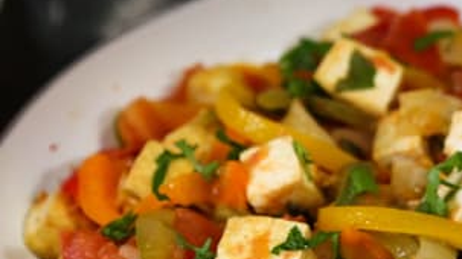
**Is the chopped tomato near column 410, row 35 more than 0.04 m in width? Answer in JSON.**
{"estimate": false}

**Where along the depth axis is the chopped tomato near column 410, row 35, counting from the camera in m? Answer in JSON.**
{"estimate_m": 0.710}

